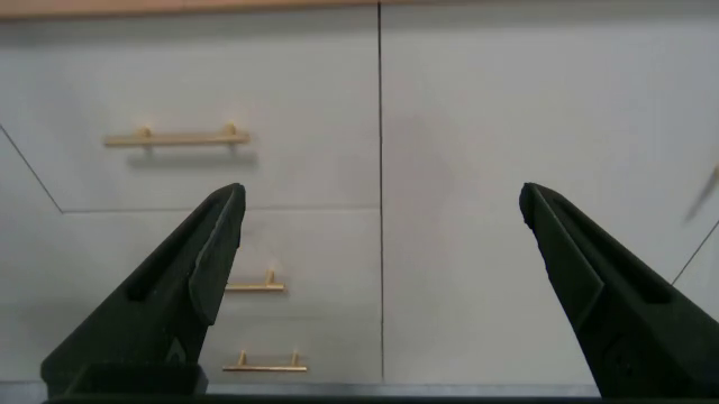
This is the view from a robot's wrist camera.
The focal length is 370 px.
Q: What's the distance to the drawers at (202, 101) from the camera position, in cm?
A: 35.8 centimetres
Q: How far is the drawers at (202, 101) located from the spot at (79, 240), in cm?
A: 32.0 centimetres
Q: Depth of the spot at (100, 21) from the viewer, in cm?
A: 31.1 centimetres
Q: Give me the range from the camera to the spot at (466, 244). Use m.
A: 0.485 metres
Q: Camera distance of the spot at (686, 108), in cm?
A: 35.1 centimetres
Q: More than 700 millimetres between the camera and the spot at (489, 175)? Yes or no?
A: No
